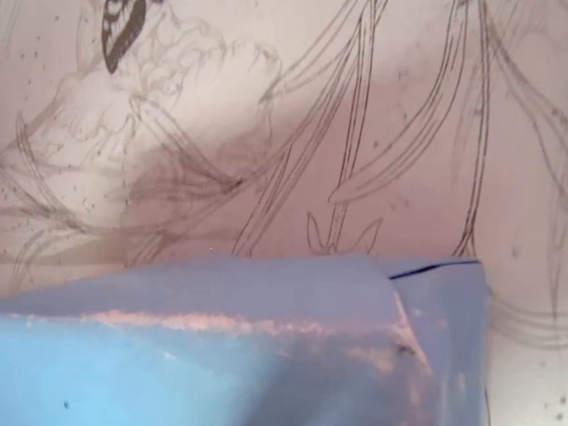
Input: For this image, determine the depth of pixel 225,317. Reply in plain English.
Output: It's roughly 92 millimeters from the lens.
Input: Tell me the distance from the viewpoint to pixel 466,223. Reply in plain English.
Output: Estimated at 141 millimeters.
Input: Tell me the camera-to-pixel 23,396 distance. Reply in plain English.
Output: Somewhere near 117 millimeters.
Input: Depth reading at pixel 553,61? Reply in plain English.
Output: 131 millimeters, roughly.
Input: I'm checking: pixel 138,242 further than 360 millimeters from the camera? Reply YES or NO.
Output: NO
